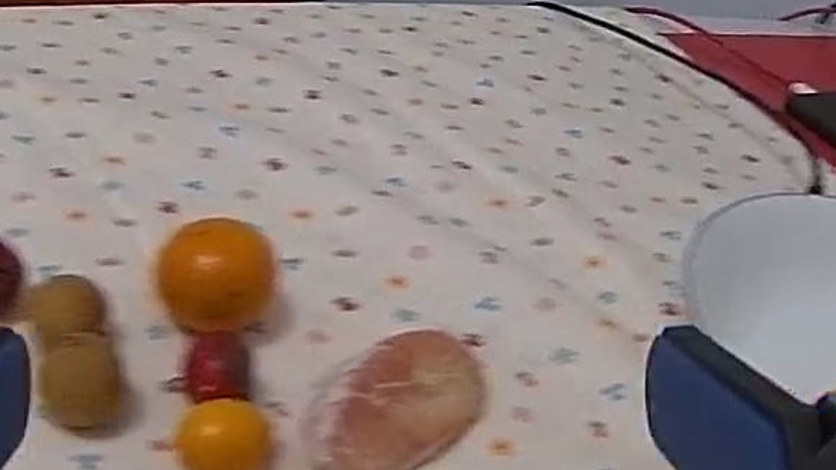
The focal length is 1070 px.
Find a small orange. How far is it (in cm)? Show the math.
Pixel: (216, 265)
Edges: (155, 275), (274, 275)
Size in the image = 274 − 155 = 119 px
True size ≈ 3.8 cm
Distance = focal length × true size ÷ size in the image = 1070 × 3.8 ÷ 119 = 34.2 cm
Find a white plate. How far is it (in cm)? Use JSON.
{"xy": [822, 291], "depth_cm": 40.9}
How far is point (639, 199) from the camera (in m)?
0.482
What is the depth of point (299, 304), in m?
0.370
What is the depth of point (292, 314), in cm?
36.4
